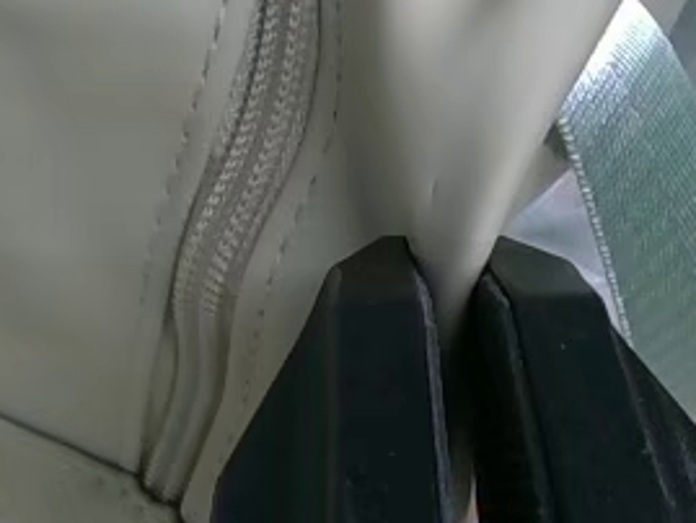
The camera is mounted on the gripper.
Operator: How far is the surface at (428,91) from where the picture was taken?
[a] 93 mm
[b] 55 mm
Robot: a
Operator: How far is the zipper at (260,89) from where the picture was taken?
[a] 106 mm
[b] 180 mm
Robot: a
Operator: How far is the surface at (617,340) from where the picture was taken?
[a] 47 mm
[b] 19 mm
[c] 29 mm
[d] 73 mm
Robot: d
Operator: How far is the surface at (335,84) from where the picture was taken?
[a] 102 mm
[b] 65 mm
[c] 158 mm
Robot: a
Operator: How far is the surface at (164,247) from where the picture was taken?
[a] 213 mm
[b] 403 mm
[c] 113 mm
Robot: c
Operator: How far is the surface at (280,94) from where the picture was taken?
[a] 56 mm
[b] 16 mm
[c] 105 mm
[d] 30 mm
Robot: c
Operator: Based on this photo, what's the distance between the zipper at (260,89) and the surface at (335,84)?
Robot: 9 mm
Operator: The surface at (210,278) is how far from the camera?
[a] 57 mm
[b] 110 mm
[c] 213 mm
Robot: b
